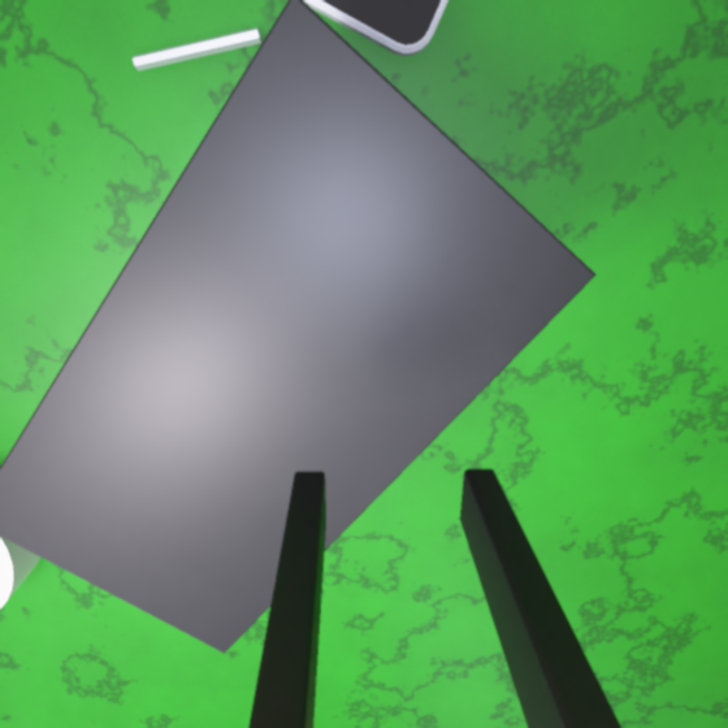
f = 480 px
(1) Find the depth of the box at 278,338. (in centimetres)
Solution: 14.5 cm
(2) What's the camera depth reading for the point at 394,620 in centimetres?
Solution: 27.5 cm
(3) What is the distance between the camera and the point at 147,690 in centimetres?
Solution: 29.7 cm
